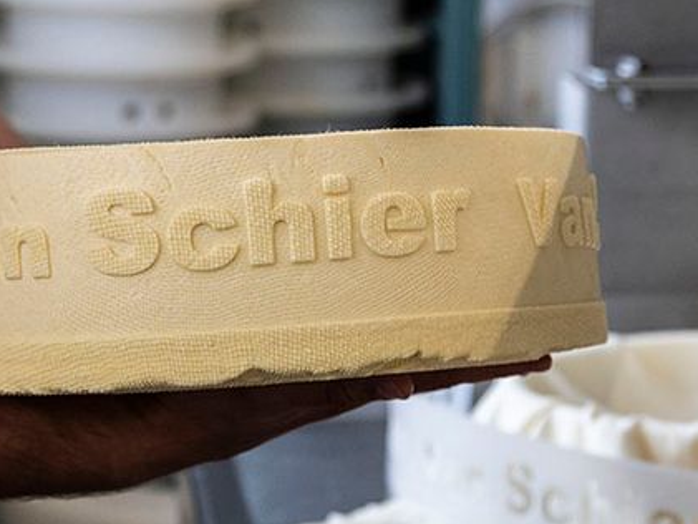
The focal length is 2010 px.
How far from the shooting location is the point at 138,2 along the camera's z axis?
2569 millimetres

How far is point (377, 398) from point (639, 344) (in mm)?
702

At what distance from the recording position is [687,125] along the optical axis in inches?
73.7

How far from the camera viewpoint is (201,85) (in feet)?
8.83

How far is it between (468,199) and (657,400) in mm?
752

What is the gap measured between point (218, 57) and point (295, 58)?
0.61ft

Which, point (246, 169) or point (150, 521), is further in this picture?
point (150, 521)

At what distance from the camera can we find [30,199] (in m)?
0.84

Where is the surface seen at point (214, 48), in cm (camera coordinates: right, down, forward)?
(-18, -28, 266)

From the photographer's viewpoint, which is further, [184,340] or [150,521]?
[150,521]

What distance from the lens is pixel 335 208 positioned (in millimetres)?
821

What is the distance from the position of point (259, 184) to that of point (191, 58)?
182 cm

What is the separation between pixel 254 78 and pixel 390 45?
0.20m

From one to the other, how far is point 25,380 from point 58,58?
1801 mm

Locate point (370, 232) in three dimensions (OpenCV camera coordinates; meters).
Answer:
(0.01, -0.01, 0.83)

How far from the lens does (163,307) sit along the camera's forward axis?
2.69 ft

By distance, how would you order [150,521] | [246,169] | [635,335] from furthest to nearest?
[150,521], [635,335], [246,169]

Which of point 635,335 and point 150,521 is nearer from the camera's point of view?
point 635,335

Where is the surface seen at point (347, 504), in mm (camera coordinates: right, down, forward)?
(-1, 185, 1532)

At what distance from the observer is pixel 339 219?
2.69 ft

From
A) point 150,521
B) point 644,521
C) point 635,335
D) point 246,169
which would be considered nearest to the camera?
point 246,169

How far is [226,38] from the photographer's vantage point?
2.76 meters

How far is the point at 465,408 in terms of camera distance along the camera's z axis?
1.65 meters
